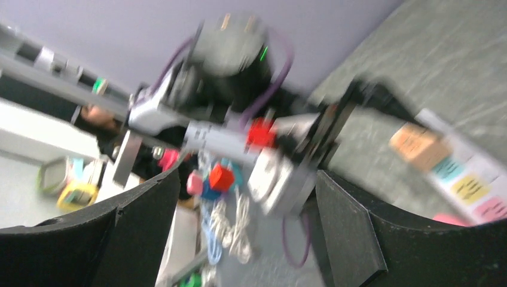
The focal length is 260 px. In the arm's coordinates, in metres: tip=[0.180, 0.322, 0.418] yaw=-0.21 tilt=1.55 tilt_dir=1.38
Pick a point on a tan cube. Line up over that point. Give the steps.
Tan cube: at (420, 146)
Where the gripper would land: (478, 274)
Gap right in the image ≈ 0.023 m (measured parallel to the ground, though from here the point appears left of the landing spot)
Gap up in the image ≈ 0.160 m
Image right, in the arm's axes = (cos(yaw), sin(yaw)) = (cos(-0.21), sin(-0.21)) = (0.978, -0.208)
Image up, in the arm's axes = (-sin(yaw), cos(yaw)) = (0.208, 0.978)
Move = gap right × image right + gap up × image up = 0.023 × (0.978, -0.208) + 0.160 × (0.208, 0.978) = (0.056, 0.152) m
Target = tip + move = (0.180, 0.322) + (0.056, 0.152) = (0.236, 0.474) m
Distance to move = √(0.056² + 0.152²) = 0.162 m
Lined up already (within 0.02 m)? 0.162 ≥ 0.02, so no
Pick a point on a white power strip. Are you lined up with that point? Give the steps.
White power strip: at (467, 176)
Where the gripper would land: (478, 274)
Gap right in the image ≈ 0.050 m (measured parallel to the ground, though from here the point appears left of the landing spot)
Gap up in the image ≈ 0.119 m
Image right, in the arm's axes = (cos(yaw), sin(yaw)) = (cos(-0.21), sin(-0.21)) = (0.978, -0.208)
Image up, in the arm's axes = (-sin(yaw), cos(yaw)) = (0.208, 0.978)
Move = gap right × image right + gap up × image up = 0.050 × (0.978, -0.208) + 0.119 × (0.208, 0.978) = (0.074, 0.106) m
Target = tip + move = (0.180, 0.322) + (0.074, 0.106) = (0.254, 0.428) m
Distance to move = √(0.074² + 0.106²) = 0.129 m
Lined up (within 0.02 m)? 0.129 ≥ 0.02, so no
